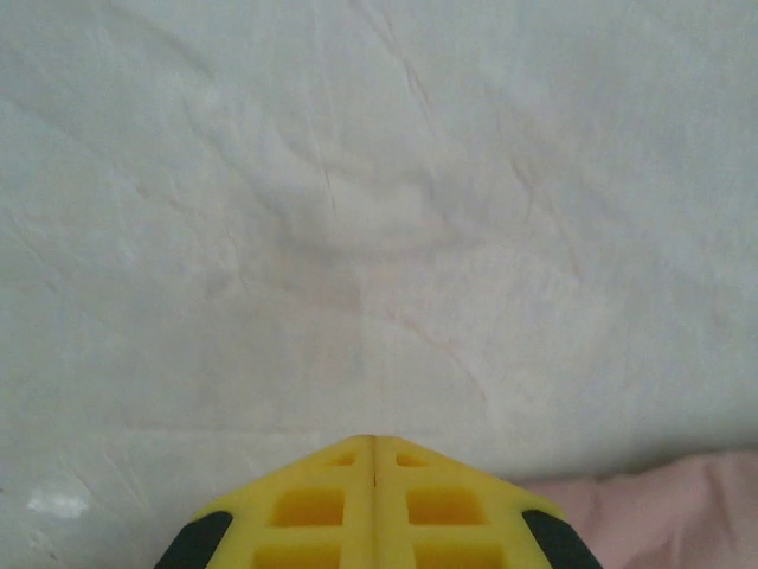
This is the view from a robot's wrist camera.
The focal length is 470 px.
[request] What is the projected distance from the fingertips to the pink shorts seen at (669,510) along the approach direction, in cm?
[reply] roughly 5.5 cm
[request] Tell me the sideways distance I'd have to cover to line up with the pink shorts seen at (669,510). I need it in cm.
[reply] right 11.5 cm
